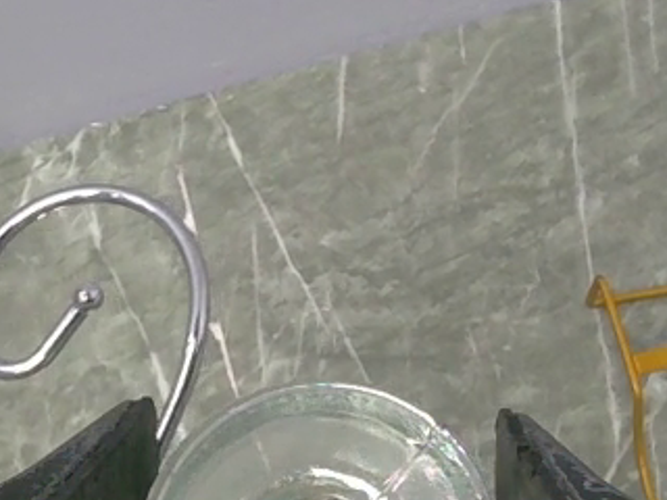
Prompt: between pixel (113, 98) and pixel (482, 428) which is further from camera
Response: Pixel (113, 98).

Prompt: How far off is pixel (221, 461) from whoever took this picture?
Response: About 142 millimeters.

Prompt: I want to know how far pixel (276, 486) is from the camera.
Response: About 141 millimeters.

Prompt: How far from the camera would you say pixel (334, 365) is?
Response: About 519 millimeters.

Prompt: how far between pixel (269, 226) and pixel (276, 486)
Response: About 424 millimeters.

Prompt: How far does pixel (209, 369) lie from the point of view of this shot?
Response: About 524 millimeters.

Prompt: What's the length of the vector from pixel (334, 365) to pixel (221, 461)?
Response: About 379 millimeters.

